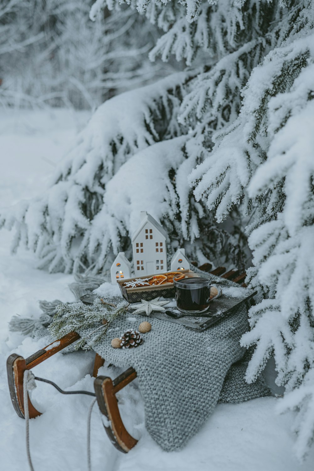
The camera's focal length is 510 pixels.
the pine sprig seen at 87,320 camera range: 127.0cm
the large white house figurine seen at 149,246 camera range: 142.4cm
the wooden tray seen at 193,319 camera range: 123.8cm
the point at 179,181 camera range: 171.9cm
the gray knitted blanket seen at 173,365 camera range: 113.5cm
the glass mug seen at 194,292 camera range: 123.6cm
